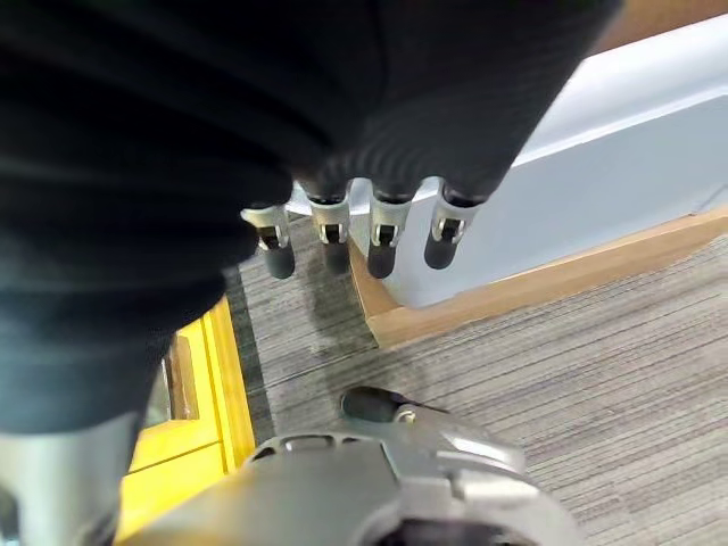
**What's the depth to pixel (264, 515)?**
Approx. 12.2 cm.

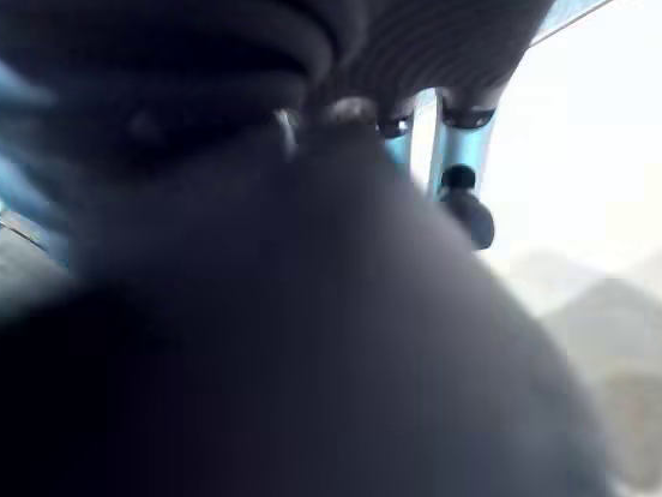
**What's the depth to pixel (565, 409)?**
Approx. 11.3 cm.

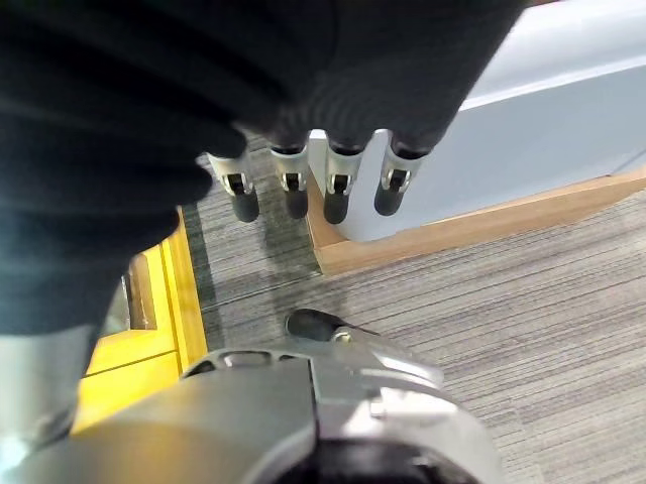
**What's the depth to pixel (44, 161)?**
Approx. 7.0 cm.

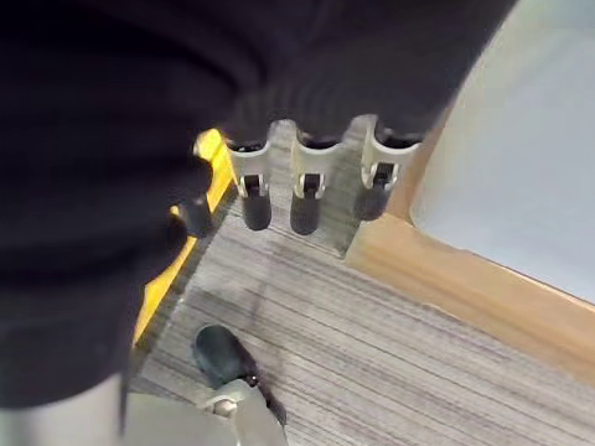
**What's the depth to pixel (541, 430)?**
Approx. 62.7 cm.

